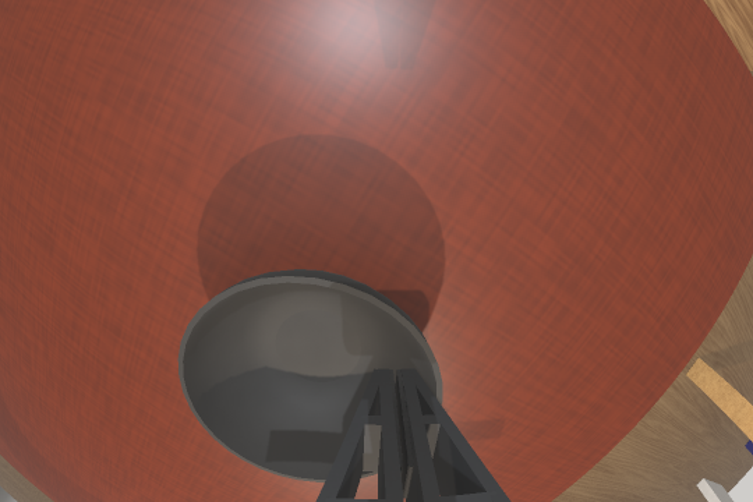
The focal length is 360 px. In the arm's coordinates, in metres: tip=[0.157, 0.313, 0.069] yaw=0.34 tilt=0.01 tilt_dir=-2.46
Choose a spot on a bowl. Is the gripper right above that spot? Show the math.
Bowl: pixel (294, 366)
Where the gripper would land: (386, 311)
Error right in the picture ≈ -0.054 m
Error up in the picture ≈ -0.070 m
Picture right, in the arm's axes = (cos(yaw), sin(yaw)) = (cos(0.34), sin(0.34)) = (0.943, 0.333)
Picture up, in the arm's axes = (-sin(yaw), cos(yaw)) = (-0.333, 0.943)
Move = error right × picture right + error up × picture up = -0.054 × (0.943, 0.333) + (-0.070) × (-0.333, 0.943) = (-0.028, -0.084) m
Goal = tip + move = (0.157, 0.313) + (-0.028, -0.084) = (0.129, 0.229) m
Distance to move = √((-0.028)² + (-0.084)²) = 0.089 m
Lined up (within 0.02 m)? 0.089 ≥ 0.02, so no
